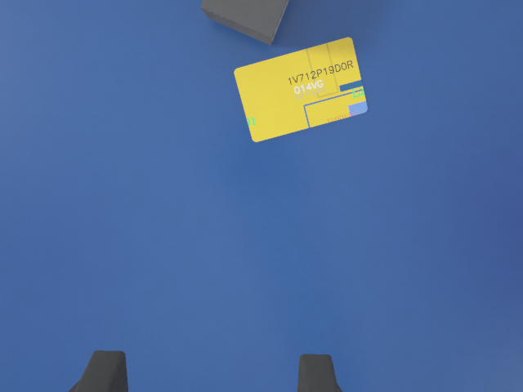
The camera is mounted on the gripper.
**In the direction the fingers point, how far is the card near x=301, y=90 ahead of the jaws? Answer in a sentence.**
The approach depth from the fingertips to the card near x=301, y=90 is about 25.1 cm.

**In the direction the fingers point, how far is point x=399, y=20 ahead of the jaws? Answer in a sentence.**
The approach depth from the fingertips to point x=399, y=20 is about 25.8 cm.

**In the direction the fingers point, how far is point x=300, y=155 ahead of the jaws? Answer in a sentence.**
The approach depth from the fingertips to point x=300, y=155 is about 24.4 cm.

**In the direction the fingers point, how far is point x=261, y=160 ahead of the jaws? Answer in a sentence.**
The approach depth from the fingertips to point x=261, y=160 is about 24.4 cm.

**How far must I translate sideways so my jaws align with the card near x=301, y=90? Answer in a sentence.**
In the left-right direction, the card near x=301, y=90 is displaced from the claw by 4.4 cm right.

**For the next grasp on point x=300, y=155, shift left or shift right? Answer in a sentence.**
In the photo, point x=300, y=155 is found to the right of the gripper.

